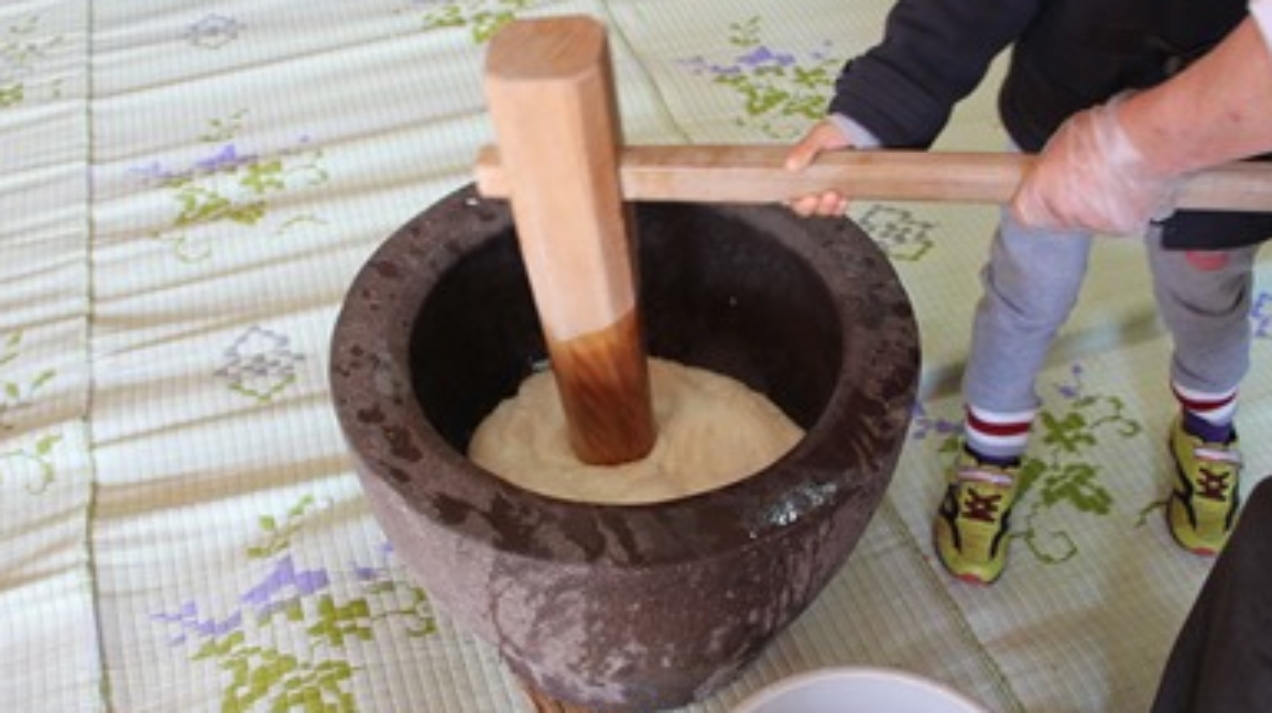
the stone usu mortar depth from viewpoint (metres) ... 1.4
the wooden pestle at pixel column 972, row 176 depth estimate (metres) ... 1.4
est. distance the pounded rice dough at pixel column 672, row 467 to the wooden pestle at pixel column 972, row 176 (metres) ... 0.4
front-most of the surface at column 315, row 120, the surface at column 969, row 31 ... surface at column 969, row 31
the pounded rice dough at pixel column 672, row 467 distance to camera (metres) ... 1.7
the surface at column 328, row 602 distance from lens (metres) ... 1.9
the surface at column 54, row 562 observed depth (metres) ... 1.9
